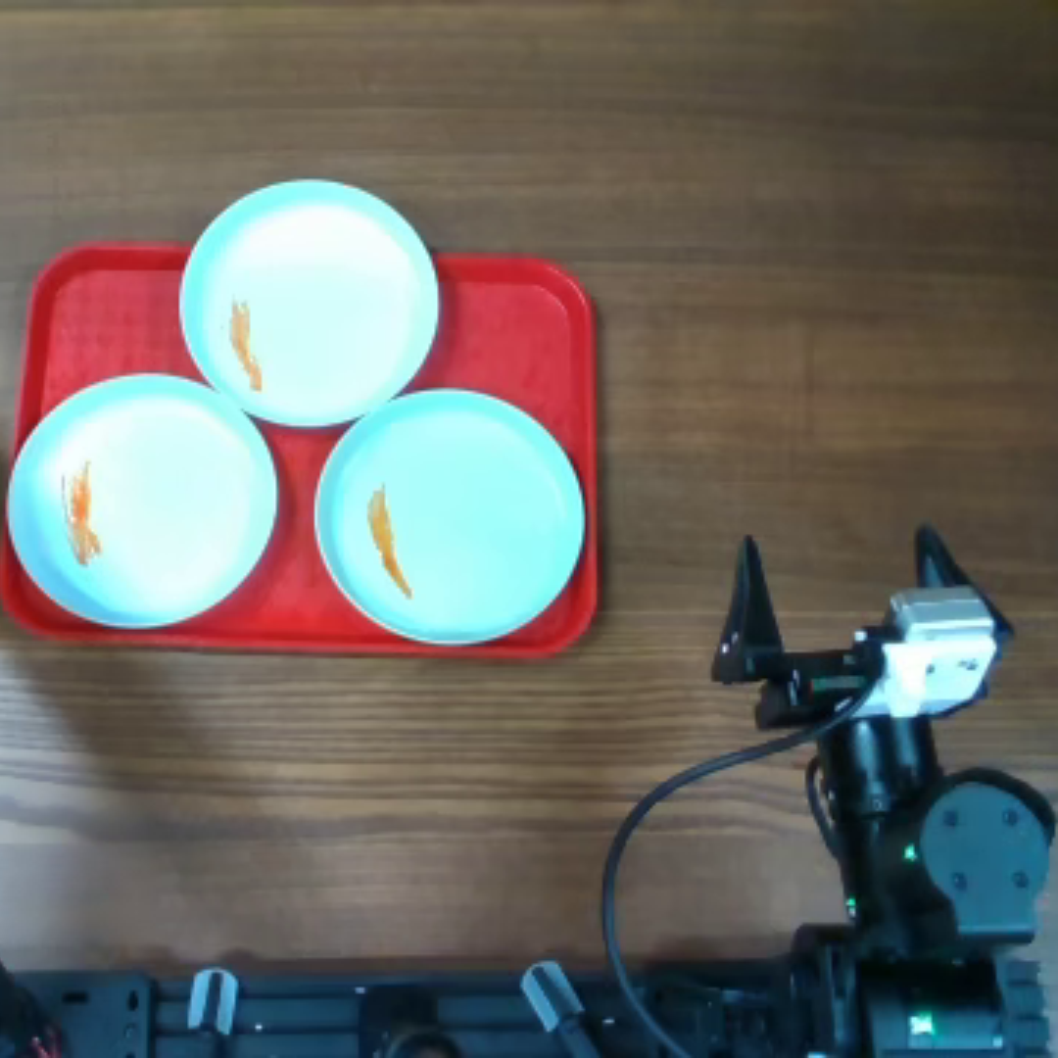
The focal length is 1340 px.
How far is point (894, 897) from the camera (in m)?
0.651
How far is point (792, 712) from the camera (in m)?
0.705
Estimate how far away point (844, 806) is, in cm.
68.6
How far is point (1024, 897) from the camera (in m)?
0.579
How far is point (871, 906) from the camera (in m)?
0.658
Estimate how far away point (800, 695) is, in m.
0.679
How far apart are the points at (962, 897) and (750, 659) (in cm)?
15.3
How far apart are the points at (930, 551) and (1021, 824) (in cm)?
18.5
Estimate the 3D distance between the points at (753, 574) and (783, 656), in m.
0.053
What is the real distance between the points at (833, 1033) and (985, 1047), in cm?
6.7
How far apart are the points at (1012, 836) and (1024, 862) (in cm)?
1.2
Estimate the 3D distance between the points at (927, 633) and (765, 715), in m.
0.110
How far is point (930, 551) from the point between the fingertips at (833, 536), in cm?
5.1
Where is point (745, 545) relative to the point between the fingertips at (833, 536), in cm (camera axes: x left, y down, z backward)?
5.2, 0.5, 1.0
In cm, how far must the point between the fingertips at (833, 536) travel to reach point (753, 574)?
6.1
